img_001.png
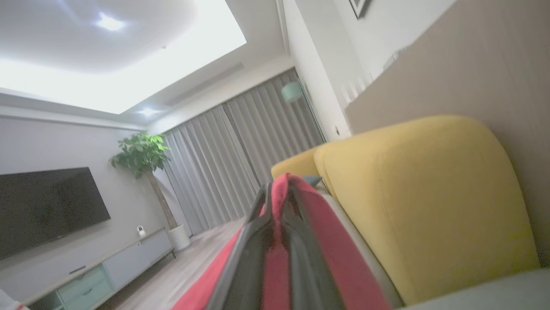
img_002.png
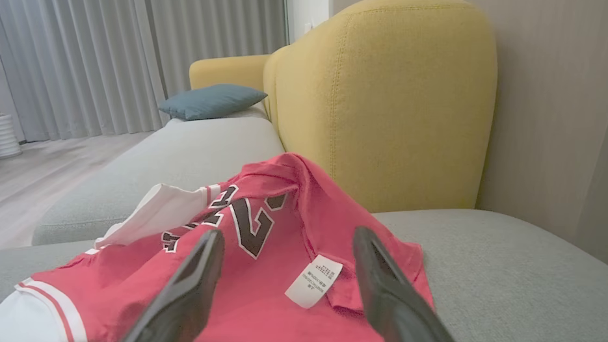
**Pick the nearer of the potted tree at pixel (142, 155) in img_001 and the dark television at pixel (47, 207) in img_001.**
the dark television

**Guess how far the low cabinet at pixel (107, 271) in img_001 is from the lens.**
roughly 6.9 feet

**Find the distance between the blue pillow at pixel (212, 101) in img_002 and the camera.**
roughly 5.6 feet

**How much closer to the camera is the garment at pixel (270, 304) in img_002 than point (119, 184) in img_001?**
9.2 feet

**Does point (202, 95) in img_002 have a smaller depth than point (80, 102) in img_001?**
yes

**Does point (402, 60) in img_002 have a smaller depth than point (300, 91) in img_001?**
yes

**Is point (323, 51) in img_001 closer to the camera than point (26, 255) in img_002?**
no

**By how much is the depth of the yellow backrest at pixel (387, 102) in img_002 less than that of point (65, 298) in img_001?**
3.8 feet

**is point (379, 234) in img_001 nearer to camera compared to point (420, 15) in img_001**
yes

